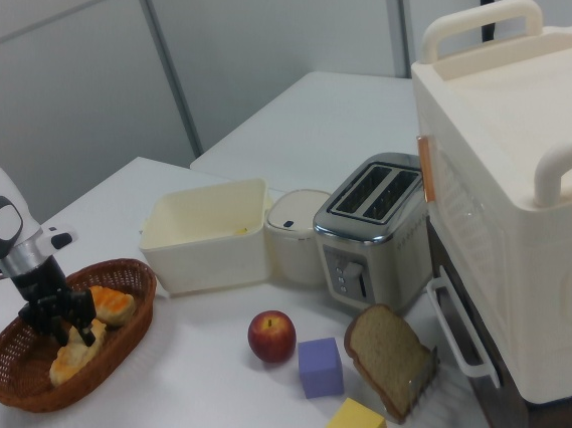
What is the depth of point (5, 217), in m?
0.910
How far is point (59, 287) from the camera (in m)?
1.029
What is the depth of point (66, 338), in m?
1.101
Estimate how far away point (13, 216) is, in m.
0.929
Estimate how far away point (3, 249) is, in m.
0.898
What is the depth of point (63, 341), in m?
1.092
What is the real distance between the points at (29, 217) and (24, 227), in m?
0.025
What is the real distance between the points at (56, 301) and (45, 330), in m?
0.080
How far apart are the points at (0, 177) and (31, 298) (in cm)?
20.9
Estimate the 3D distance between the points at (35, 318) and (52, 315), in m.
0.042
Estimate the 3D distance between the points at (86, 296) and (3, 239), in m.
0.201
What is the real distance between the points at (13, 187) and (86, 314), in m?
0.247
